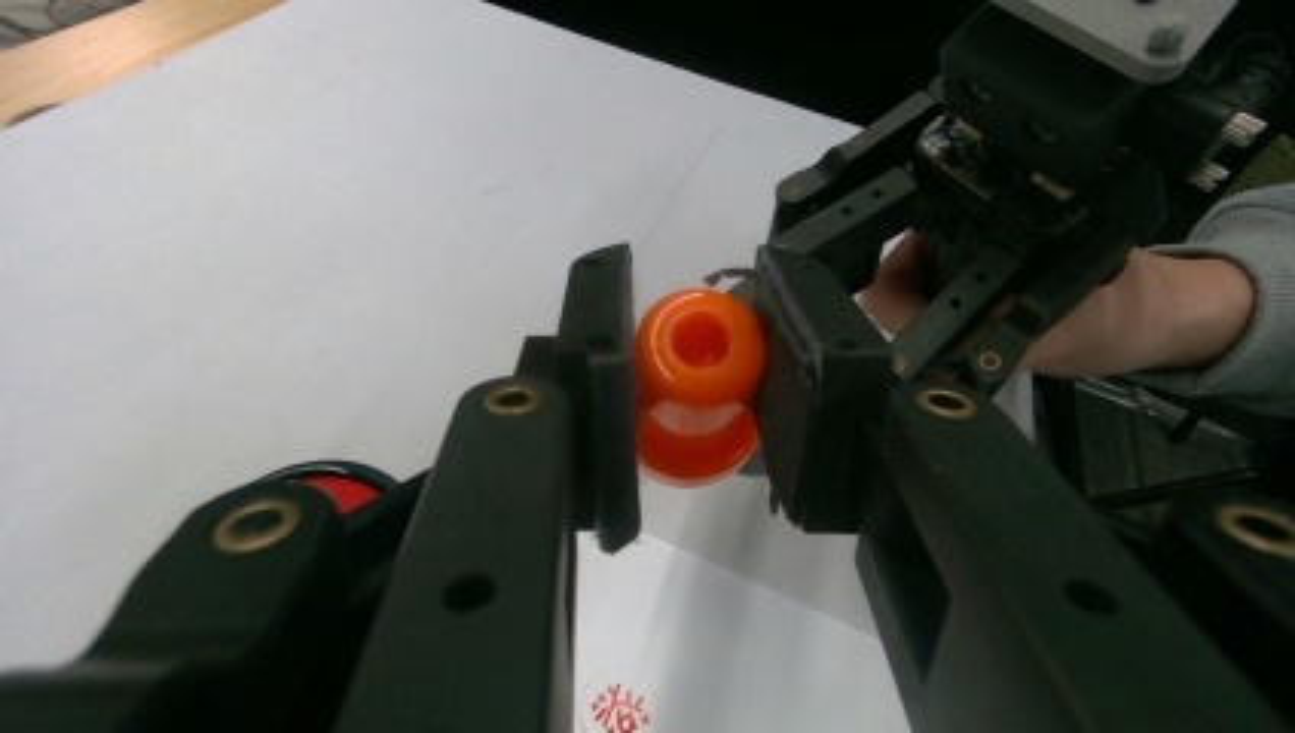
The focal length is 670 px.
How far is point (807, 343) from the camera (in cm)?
8.5
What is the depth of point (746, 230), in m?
0.358
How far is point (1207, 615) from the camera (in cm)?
5.6
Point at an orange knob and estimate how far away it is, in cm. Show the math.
Location: (697, 343)
Edge pixels: (700, 288), (700, 484)
Size in pixels = 484 - 288 = 196 px
Actual size ~ 3.1 cm
Depth = focal length * actual size / size in pixels = 670 * 3.1 / 196 = 10.6 cm
